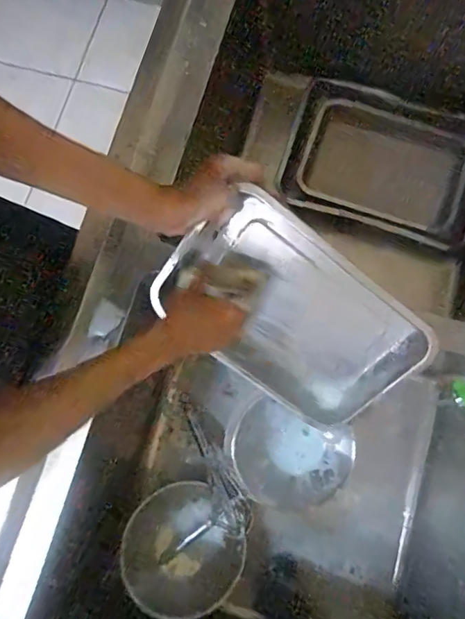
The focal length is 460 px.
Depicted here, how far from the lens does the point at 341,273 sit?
1.759 feet

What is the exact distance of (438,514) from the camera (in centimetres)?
77.3

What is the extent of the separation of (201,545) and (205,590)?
78 mm

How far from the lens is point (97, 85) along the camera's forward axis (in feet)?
5.416

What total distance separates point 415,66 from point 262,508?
2.885 feet

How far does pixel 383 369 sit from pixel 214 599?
1.569 feet

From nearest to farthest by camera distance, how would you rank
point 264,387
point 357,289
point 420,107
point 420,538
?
point 357,289, point 264,387, point 420,538, point 420,107

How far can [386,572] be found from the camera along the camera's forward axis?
77.1 cm

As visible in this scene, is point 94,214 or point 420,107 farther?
point 420,107

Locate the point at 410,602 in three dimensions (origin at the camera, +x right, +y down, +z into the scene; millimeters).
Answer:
(297, 483, 735)

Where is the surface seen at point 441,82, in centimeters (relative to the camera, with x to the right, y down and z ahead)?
(39.2, -42.4, 81.1)

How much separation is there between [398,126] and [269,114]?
0.882 ft

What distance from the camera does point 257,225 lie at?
540mm

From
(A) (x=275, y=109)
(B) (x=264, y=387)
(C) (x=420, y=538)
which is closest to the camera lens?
(B) (x=264, y=387)

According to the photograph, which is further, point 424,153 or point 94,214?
point 424,153

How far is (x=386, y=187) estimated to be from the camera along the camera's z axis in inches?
38.20

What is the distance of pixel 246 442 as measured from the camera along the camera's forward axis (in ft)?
2.653

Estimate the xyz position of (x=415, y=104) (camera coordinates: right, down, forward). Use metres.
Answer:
(0.362, -0.403, 0.859)

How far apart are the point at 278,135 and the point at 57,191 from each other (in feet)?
2.102

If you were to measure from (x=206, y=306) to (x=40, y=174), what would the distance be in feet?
0.669

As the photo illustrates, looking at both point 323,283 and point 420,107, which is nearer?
point 323,283

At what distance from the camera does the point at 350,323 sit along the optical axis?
0.567 m

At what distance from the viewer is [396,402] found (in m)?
0.852
